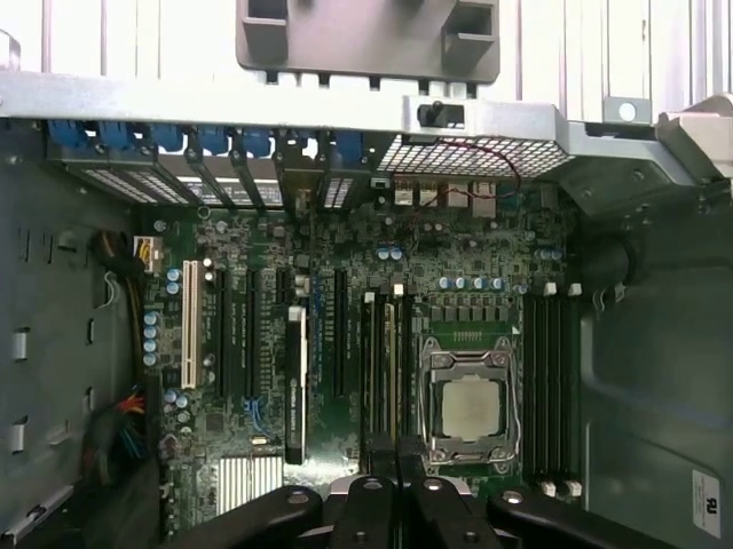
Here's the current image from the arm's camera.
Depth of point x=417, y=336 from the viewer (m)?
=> 0.334 m
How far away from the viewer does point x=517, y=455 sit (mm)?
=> 339 mm
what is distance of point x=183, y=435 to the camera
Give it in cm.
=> 31.1 cm
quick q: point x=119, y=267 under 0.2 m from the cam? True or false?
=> false
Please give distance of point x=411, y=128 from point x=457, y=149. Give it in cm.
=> 7.5 cm
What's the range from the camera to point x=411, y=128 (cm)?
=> 18.3 cm
